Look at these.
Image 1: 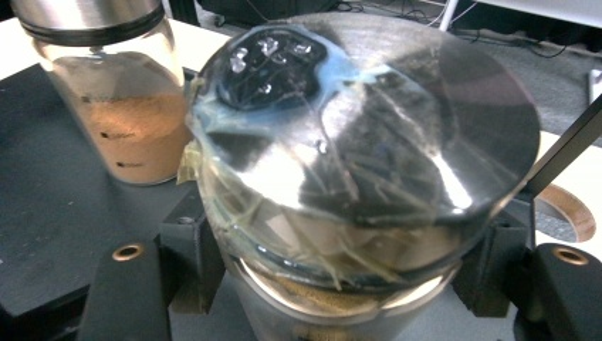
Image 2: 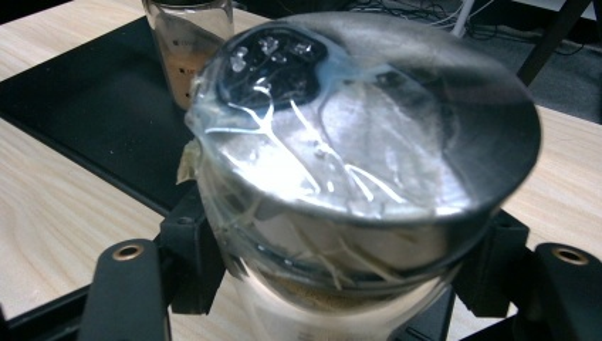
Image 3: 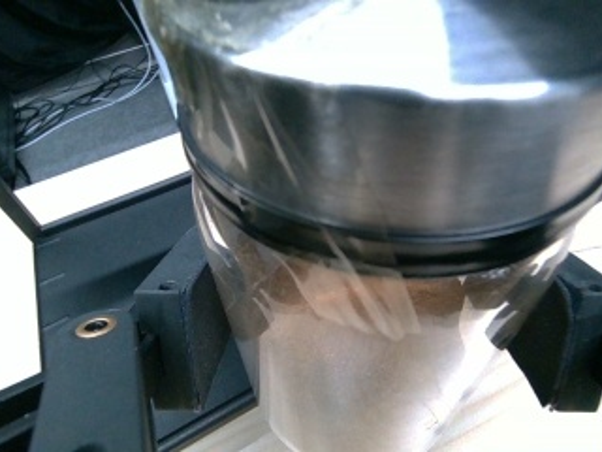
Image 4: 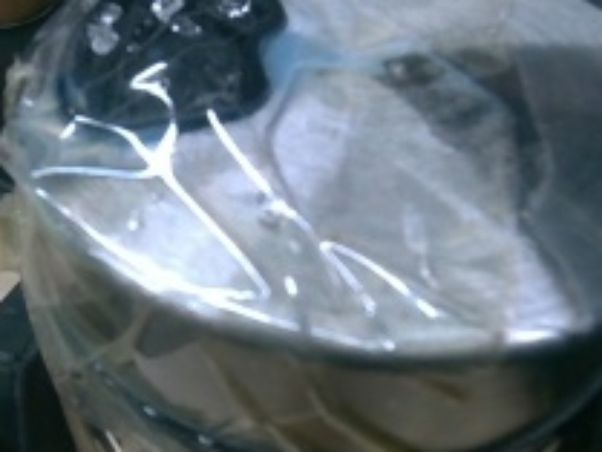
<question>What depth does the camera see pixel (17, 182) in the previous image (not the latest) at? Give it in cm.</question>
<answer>167.6</answer>
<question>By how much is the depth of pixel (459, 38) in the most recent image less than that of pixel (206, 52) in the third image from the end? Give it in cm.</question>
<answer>15.1</answer>
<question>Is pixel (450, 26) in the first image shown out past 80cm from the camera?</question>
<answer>Yes</answer>
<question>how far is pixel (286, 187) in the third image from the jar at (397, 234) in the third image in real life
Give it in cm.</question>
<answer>1.6</answer>
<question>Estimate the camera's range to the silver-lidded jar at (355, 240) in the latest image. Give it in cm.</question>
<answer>5.3</answer>
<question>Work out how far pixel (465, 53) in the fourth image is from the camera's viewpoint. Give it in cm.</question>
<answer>7.2</answer>
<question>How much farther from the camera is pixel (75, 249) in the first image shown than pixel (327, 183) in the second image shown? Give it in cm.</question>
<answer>11.1</answer>
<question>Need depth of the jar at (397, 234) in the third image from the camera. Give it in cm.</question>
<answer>5.2</answer>
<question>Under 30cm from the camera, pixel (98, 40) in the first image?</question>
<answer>Yes</answer>
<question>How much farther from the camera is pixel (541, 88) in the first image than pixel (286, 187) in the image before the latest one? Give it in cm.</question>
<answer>140.6</answer>
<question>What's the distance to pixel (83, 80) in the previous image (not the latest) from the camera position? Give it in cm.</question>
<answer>229.7</answer>
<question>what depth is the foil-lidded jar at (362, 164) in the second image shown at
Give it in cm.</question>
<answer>5.2</answer>
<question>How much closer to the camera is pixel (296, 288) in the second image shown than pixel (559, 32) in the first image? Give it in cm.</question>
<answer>156.3</answer>
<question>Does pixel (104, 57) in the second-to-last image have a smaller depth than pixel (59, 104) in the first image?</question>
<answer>No</answer>
